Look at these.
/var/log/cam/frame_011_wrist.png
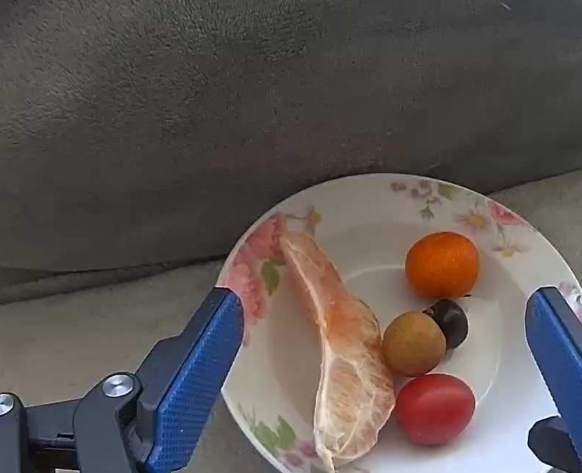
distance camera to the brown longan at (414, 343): 18 centimetres
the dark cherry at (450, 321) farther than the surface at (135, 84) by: 5 centimetres
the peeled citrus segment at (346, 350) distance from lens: 17 centimetres
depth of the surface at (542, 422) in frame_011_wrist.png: 11 centimetres
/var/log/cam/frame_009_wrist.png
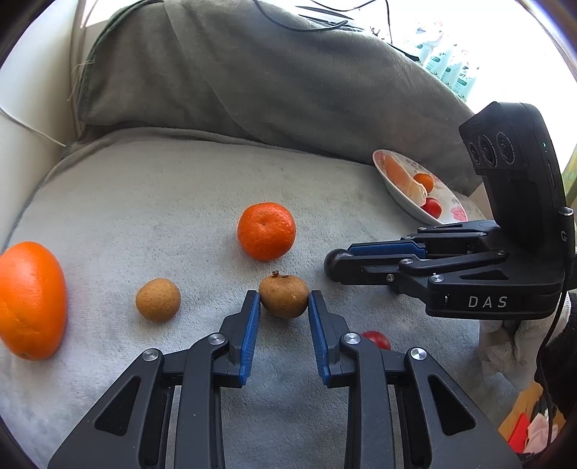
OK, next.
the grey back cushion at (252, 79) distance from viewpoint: 20 centimetres
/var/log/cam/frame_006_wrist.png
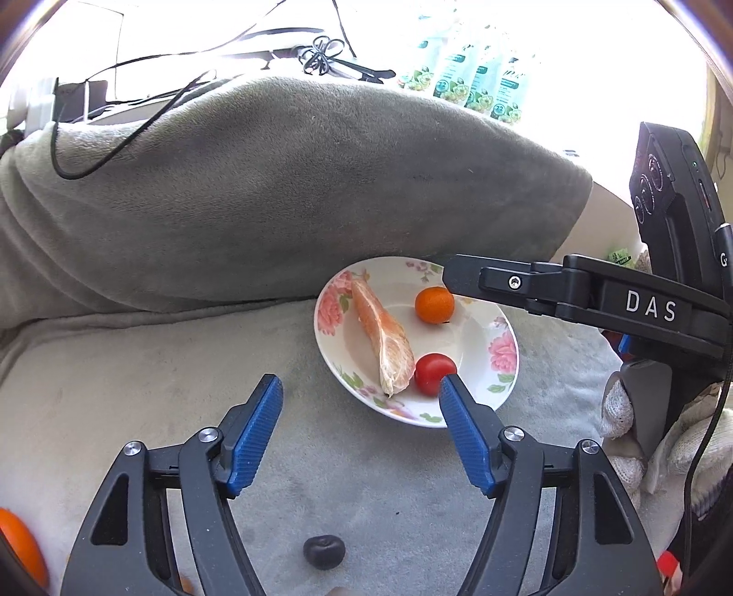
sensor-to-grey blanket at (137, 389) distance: 16 centimetres
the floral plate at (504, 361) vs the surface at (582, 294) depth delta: 15 centimetres
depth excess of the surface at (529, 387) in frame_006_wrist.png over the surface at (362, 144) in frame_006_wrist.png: 6 centimetres
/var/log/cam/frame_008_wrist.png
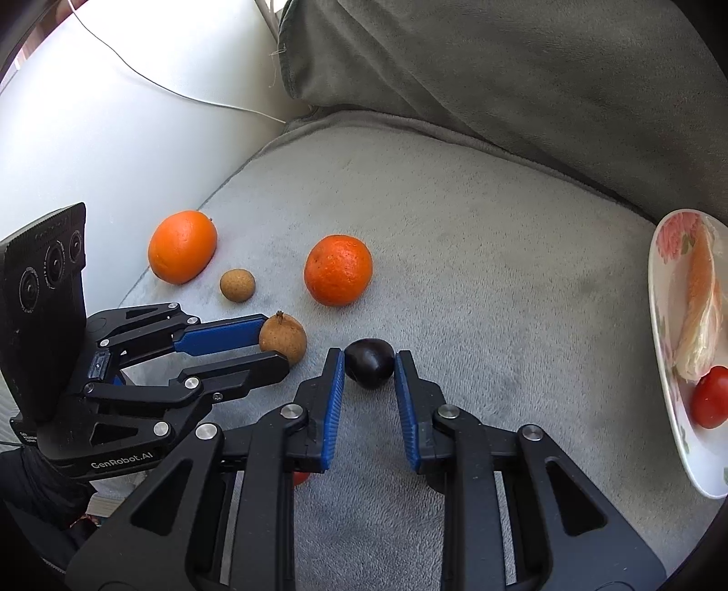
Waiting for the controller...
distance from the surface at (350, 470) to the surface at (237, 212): 26 centimetres
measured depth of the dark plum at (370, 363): 12 centimetres
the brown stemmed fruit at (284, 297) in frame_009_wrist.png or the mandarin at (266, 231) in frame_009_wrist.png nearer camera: the brown stemmed fruit
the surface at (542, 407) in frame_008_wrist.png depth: 10 centimetres
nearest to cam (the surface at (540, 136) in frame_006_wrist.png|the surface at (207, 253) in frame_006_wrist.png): the surface at (207, 253) in frame_006_wrist.png
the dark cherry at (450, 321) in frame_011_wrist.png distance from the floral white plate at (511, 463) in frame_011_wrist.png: 7 centimetres
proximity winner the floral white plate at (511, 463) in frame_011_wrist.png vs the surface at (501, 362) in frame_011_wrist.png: the floral white plate at (511, 463) in frame_011_wrist.png
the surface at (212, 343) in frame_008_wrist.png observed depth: 14 centimetres
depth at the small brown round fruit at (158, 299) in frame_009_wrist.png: 10 centimetres
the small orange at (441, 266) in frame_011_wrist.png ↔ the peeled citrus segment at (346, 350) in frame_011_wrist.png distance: 7 centimetres
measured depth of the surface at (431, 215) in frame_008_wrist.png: 18 centimetres
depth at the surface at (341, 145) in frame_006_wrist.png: 17 centimetres
